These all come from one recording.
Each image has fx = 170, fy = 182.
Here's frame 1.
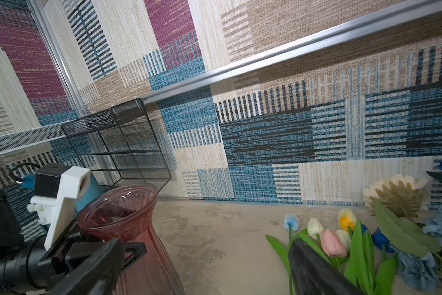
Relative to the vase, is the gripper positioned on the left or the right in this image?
Right.
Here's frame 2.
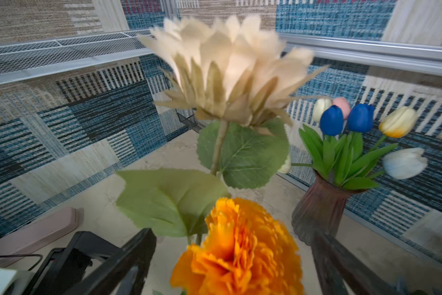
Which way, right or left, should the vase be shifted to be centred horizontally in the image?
Left.
